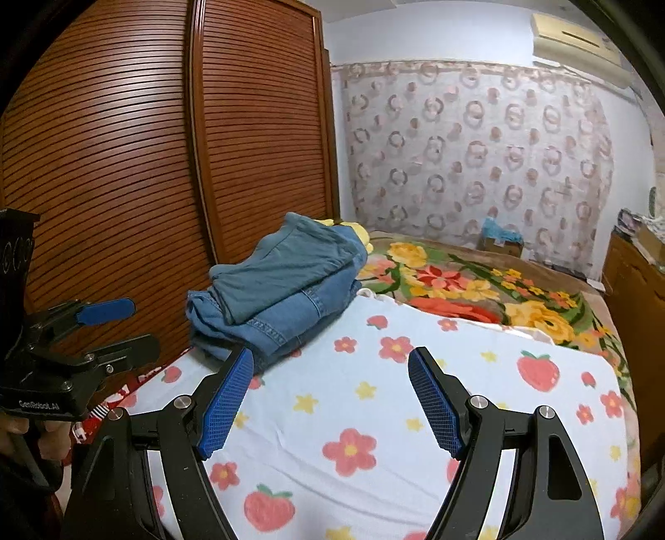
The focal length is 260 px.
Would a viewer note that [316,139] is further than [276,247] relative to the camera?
Yes

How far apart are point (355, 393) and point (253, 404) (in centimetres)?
11.7

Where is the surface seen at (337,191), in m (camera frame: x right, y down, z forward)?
(0.035, -0.508, 1.382)

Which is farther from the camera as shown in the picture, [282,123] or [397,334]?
[282,123]

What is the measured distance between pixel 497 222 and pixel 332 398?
6.371 ft

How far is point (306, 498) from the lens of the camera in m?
0.17

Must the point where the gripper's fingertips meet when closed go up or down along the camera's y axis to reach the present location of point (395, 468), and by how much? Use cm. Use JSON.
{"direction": "down", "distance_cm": 13.2}

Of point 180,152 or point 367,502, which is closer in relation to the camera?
point 367,502

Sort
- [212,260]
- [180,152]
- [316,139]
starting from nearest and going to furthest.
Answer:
[180,152], [212,260], [316,139]

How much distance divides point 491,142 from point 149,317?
2173mm

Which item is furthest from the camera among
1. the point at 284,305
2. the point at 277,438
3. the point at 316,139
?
the point at 316,139

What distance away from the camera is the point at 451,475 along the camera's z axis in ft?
0.57

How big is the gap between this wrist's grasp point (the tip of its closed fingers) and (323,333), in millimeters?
254

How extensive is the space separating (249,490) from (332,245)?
36.2cm

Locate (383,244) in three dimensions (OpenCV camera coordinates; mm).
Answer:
(260, -195, 1283)

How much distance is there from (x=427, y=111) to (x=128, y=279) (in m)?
2.07

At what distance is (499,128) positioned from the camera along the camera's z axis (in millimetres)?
1332

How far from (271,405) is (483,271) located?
1128mm

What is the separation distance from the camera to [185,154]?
0.65 metres

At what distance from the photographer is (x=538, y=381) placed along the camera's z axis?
24.6 cm

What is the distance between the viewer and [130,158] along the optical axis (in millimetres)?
501

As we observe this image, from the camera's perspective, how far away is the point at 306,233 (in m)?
0.44

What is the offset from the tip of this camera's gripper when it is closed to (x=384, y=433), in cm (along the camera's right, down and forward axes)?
(5.2, 11.2, 9.9)

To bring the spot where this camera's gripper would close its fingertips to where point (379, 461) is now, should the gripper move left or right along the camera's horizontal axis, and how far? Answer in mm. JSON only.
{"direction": "right", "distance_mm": 43}

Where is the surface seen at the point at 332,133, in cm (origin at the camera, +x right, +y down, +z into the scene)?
(0.5, -78.5, 121.9)

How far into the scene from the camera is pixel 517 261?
3.699 feet

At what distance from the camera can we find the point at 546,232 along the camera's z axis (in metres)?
1.43
